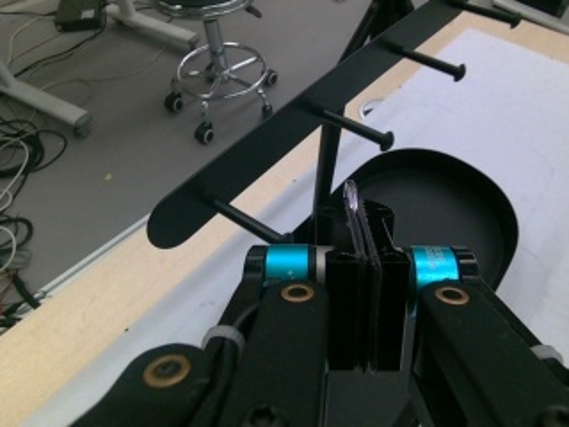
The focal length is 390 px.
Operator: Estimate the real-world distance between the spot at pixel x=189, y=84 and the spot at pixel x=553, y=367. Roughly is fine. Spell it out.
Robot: One hundred fifty-nine centimetres.
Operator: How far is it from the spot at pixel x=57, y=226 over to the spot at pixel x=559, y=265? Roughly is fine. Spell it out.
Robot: One hundred twenty-five centimetres.
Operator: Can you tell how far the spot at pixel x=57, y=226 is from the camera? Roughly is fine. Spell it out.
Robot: One hundred eighteen centimetres.
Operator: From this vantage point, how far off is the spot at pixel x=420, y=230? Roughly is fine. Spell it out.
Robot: Thirty-four centimetres.
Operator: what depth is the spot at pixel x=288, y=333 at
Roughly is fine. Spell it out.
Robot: Six centimetres.
